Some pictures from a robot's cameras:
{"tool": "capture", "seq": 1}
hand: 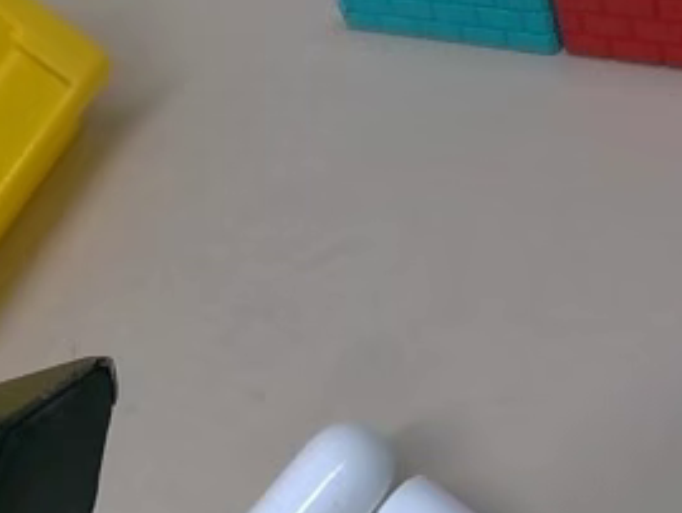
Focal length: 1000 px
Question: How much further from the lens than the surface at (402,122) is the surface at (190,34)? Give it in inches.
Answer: Something like 2.0 inches.

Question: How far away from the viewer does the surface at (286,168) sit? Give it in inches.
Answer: 11.5 inches, roughly.

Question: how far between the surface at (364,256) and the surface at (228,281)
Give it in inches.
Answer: My estimate is 1.5 inches.

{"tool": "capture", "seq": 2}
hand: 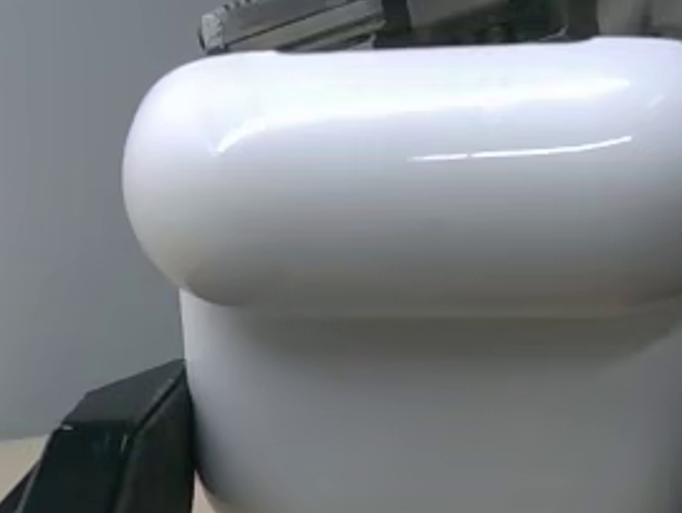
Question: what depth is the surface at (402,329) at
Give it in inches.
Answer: Looks like 3.3 inches.

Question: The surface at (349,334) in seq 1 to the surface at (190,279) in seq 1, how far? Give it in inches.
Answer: About 2.1 inches.

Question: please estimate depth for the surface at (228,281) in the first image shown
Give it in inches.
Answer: About 10.9 inches from the camera.

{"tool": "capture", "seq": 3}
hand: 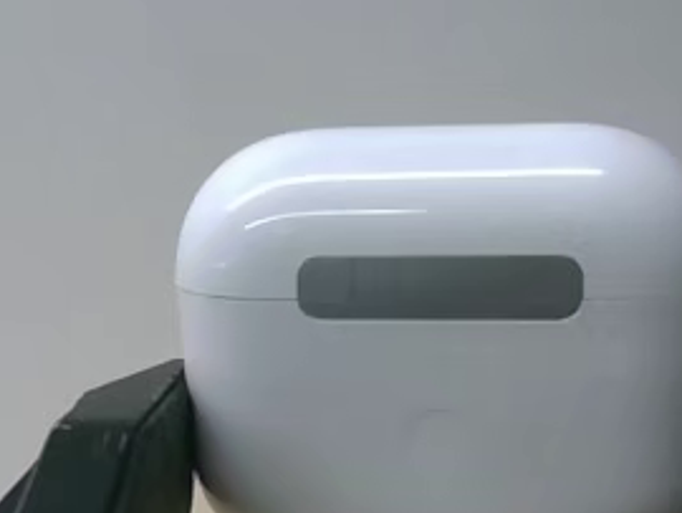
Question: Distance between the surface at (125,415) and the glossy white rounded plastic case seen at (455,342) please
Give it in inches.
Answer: Approximately 1.1 inches.

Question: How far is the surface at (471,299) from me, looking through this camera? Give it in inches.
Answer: It's 3.4 inches away.

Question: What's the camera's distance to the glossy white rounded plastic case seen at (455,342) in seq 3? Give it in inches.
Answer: Around 3.4 inches.

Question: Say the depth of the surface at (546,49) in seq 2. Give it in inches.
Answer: It's roughly 3.0 inches from the lens.

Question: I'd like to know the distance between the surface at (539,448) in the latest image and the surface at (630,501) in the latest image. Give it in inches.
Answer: It's about 0.4 inches.

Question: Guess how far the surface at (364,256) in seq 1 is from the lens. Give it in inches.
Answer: Around 10.4 inches.

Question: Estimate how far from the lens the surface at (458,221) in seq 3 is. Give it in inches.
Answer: The camera is 3.4 inches from the surface at (458,221) in seq 3.

